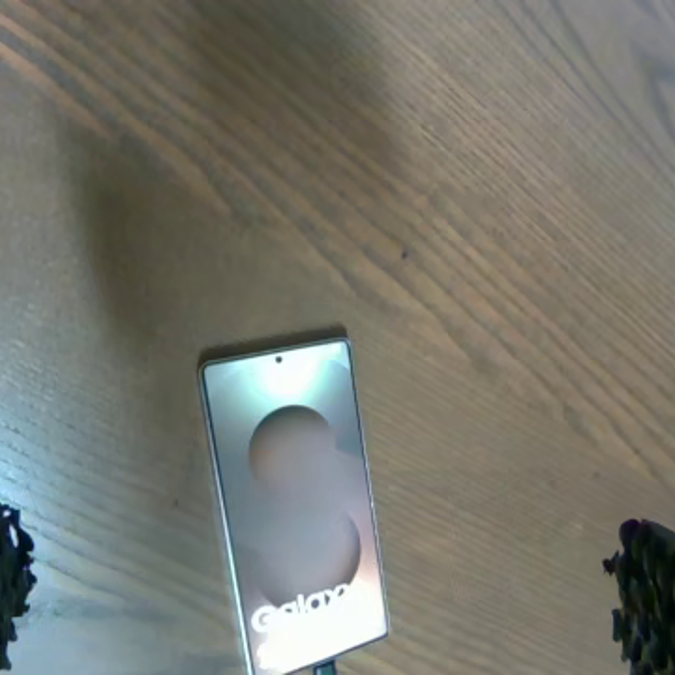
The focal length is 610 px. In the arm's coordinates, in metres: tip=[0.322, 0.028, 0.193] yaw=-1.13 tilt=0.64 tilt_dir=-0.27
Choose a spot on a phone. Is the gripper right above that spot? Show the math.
Phone: at (280, 392)
Where the gripper would land: (135, 418)
Offset right in the picture ≈ 0.066 m
Offset up in the picture ≈ 0.011 m
Picture right, in the arm's axes = (cos(yaw), sin(yaw)) = (cos(-1.13), sin(-1.13)) = (0.427, -0.904)
Picture up, in the arm's axes = (-sin(yaw), cos(yaw)) = (0.904, 0.427)
Move = offset right * picture right + offset up * picture up = 0.066 * (0.427, -0.904) + 0.011 * (0.904, 0.427) = (0.038, -0.055) m
New position = tip + move = (0.322, 0.028) + (0.038, -0.055) = (0.360, -0.027) m
Distance to move = sqrt(0.038^2 + (-0.055)^2) = 0.067 m
Lined up (within 0.02 m)? 0.067 >= 0.02, so no
